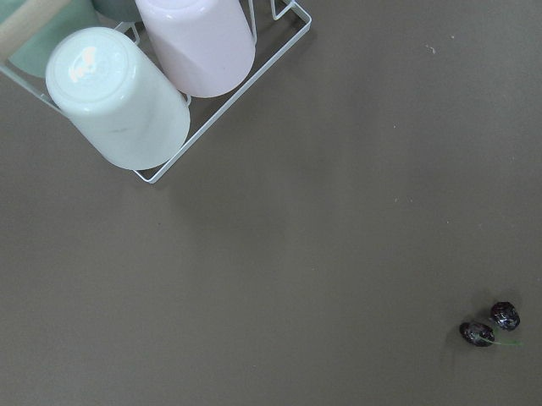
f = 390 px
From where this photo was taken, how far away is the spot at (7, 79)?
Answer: ~38.4 centimeters
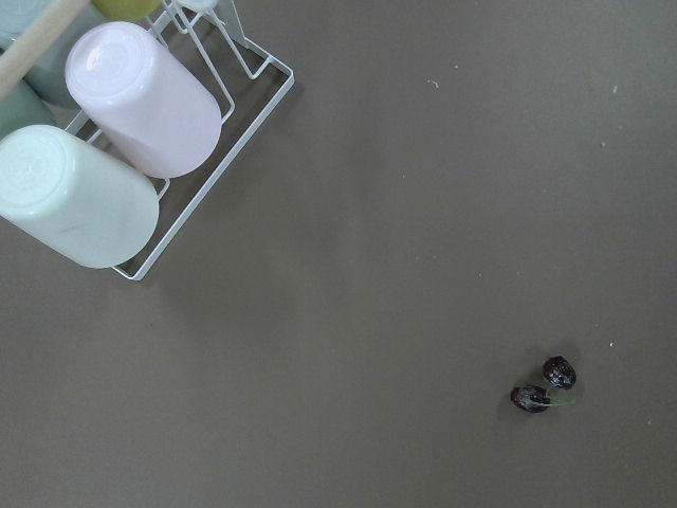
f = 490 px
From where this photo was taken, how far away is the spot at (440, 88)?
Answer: ~44.5 centimeters
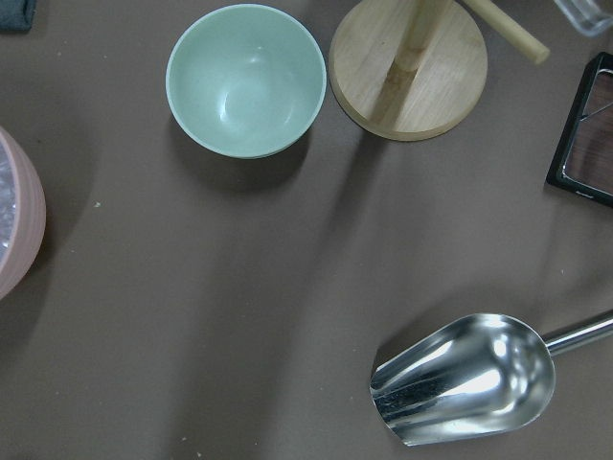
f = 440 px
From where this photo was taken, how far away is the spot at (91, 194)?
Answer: ~41.7 centimeters
